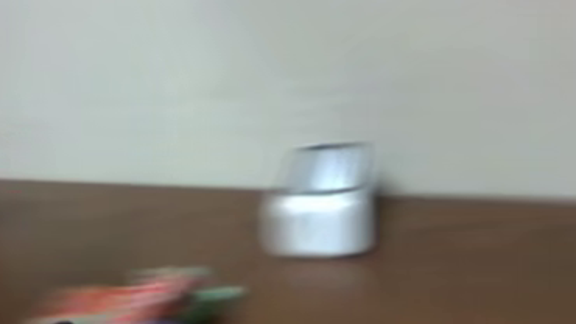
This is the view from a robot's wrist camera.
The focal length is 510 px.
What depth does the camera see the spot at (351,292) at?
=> Approx. 45.9 cm
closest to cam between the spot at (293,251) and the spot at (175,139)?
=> The spot at (293,251)
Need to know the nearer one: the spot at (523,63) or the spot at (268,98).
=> The spot at (523,63)
